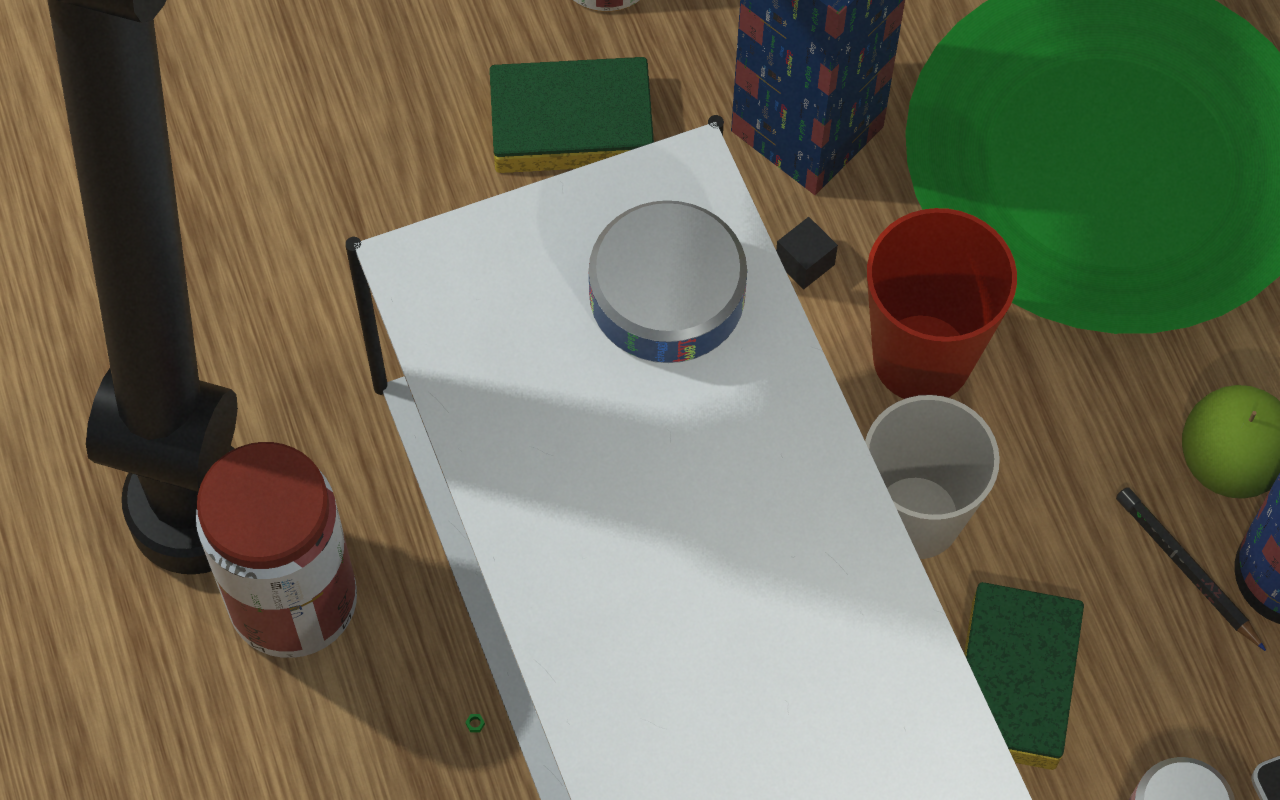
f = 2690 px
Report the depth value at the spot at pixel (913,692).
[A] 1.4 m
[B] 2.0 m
[A] 1.4 m
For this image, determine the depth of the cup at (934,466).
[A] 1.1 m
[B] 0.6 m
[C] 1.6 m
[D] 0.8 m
[C] 1.6 m
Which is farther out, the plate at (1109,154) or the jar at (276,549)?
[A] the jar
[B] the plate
[B] the plate
